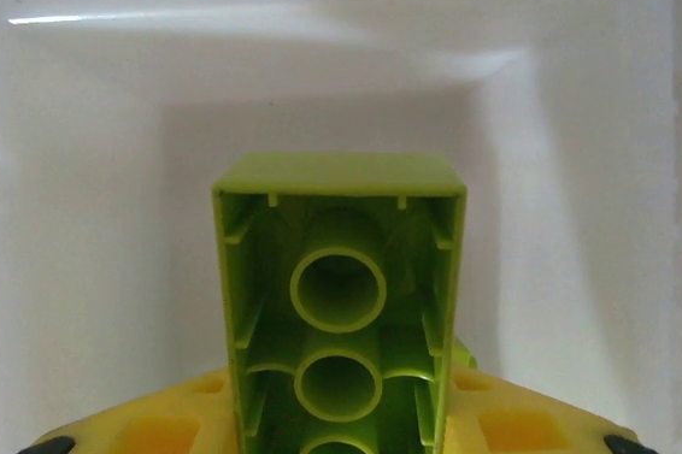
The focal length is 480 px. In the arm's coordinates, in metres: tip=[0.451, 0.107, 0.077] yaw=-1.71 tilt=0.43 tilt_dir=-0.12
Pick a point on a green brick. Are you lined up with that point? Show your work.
Green brick: at (339, 276)
Going straight down, the gripper lands at: (332, 387)
Error right in the image ≈ 0.001 m
Error up in the image ≈ 0.024 m
Image right, in the arm's axes = (cos(yaw), sin(yaw)) = (cos(-1.71), sin(-1.71)) = (-0.139, -0.990)
Image up, in the arm's axes = (-sin(yaw), cos(yaw)) = (0.990, -0.139)
Move = error right · image right + error up · image up = 0.001 · (-0.139, -0.990) + 0.024 · (0.990, -0.139) = (0.024, -0.004) m
New position = tip + move = (0.451, 0.107) + (0.024, -0.004) = (0.475, 0.103) m
Length of the move = √(0.024² + (-0.004)²) = 0.024 m
Lined up (within 0.02 m)? 0.024 ≥ 0.02, so no
